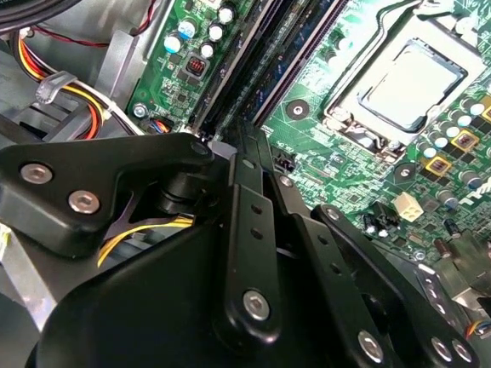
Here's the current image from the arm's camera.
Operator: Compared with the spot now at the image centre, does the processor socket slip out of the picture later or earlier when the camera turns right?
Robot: Later.
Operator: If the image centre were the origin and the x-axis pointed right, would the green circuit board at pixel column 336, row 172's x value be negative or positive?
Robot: Positive.
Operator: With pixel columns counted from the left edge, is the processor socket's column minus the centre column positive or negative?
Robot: Positive.
